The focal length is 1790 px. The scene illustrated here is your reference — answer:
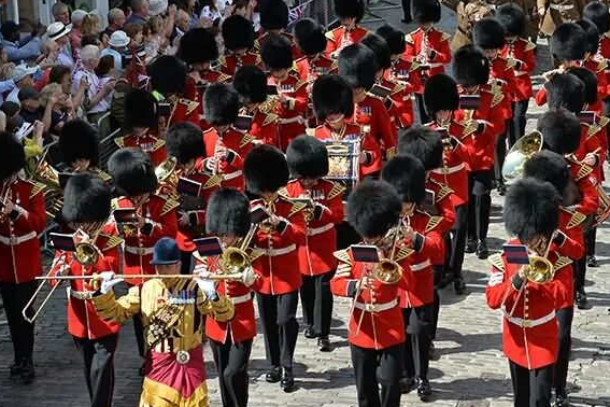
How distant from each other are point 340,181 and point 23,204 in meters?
2.07

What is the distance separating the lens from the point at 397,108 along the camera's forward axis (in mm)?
14072

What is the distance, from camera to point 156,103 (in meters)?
13.4

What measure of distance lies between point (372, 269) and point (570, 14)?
32.1 ft

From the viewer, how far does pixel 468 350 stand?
1176cm

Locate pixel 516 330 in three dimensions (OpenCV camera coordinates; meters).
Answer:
(1.11, 0.66, 9.45)

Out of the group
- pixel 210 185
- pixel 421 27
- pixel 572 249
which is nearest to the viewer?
pixel 572 249

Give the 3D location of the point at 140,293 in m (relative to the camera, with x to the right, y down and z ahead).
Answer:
(-0.83, 0.45, 9.07)

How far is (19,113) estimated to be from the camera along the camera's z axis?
1384 cm

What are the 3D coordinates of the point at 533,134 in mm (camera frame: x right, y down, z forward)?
(1469, -447, 11562)

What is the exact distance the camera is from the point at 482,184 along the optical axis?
42.9 ft

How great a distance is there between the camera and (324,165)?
11.2 meters

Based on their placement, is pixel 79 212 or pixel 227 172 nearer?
pixel 79 212

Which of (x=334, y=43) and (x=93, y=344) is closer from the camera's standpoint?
(x=93, y=344)

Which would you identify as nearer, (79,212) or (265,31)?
(79,212)

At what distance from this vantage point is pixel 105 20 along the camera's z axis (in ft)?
68.0

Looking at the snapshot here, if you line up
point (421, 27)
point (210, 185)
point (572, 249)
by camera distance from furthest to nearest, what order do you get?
point (421, 27) → point (210, 185) → point (572, 249)

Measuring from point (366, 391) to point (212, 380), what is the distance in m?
1.61

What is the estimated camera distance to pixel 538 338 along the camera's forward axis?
371 inches

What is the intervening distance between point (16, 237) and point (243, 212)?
1.80 m

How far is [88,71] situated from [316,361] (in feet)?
16.6

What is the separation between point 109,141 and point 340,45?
2259 millimetres

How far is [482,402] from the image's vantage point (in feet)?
35.5
